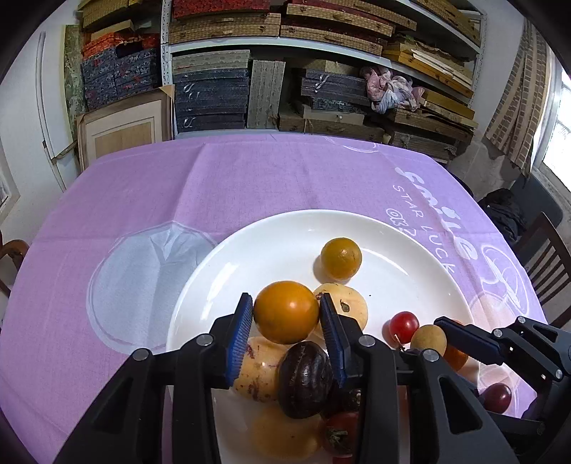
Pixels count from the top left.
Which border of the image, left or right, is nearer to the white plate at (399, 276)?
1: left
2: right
2

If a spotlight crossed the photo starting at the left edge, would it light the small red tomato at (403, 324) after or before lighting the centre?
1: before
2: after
2

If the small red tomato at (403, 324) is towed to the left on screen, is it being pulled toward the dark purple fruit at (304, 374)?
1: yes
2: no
1

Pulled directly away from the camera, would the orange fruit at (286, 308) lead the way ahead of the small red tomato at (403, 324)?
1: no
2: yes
1

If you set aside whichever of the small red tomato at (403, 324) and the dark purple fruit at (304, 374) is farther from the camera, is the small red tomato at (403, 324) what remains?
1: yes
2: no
2

